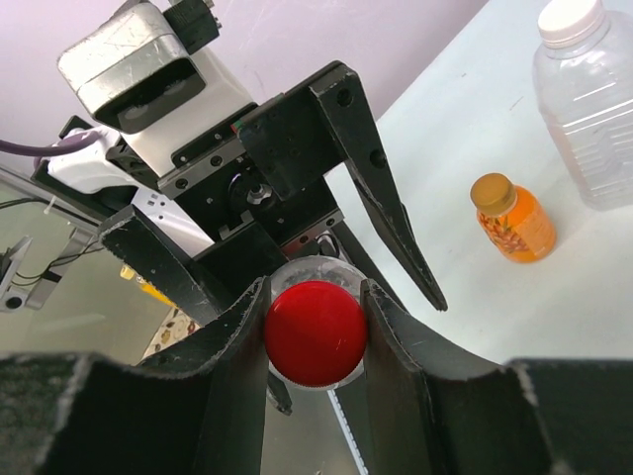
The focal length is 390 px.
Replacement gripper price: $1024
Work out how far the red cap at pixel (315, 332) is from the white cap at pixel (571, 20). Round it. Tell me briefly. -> Roughly 30 centimeters in a straight line.
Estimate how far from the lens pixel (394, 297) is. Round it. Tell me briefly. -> About 55 centimeters.
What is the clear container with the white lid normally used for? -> Storing liquids
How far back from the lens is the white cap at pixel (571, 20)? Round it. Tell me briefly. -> Somewhere near 27 centimeters.
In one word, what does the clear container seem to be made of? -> Plastic
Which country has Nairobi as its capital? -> Kenya
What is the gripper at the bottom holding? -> It is holding an object with a round red top.
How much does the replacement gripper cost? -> $1024
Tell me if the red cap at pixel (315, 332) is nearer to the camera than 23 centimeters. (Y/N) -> Y
